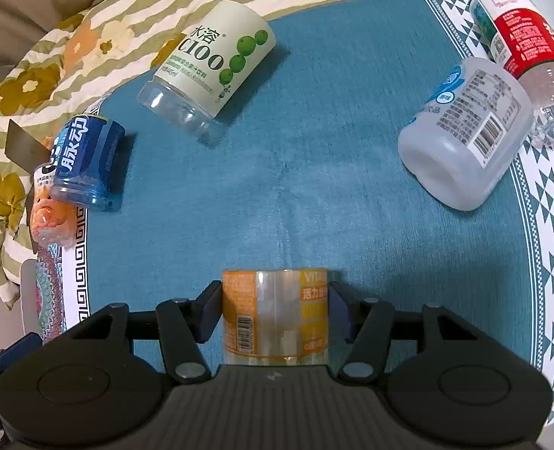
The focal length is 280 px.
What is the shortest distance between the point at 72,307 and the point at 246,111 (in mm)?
294

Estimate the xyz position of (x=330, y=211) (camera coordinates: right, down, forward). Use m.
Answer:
(0.035, -0.009, 0.185)

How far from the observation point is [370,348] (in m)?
0.07

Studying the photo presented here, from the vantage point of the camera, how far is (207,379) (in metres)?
0.06

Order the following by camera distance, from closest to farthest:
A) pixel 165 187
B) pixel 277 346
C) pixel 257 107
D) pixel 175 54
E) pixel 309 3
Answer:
pixel 277 346, pixel 175 54, pixel 257 107, pixel 165 187, pixel 309 3

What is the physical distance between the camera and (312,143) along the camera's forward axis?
0.20 m

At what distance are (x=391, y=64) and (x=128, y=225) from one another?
10.62 inches

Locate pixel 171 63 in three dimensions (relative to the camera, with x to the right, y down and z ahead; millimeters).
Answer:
(-76, -117, 174)

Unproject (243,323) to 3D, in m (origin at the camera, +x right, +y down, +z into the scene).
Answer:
(-0.014, 0.043, 0.118)

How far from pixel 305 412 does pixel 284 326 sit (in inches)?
2.76

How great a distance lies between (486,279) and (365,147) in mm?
121

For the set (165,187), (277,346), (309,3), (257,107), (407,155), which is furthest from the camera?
(309,3)

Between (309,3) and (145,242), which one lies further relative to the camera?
(309,3)

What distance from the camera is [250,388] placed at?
51mm

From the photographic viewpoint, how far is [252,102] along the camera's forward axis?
0.714 feet

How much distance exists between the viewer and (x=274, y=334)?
0.375 ft

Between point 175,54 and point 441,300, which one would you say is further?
point 175,54

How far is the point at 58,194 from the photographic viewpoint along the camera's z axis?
21.5 centimetres

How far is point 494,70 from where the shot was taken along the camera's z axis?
10.3cm

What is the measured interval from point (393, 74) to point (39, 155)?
0.90 m

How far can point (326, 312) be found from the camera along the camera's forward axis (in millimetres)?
126

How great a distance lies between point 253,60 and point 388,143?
0.392 ft

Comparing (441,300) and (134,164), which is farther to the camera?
(134,164)
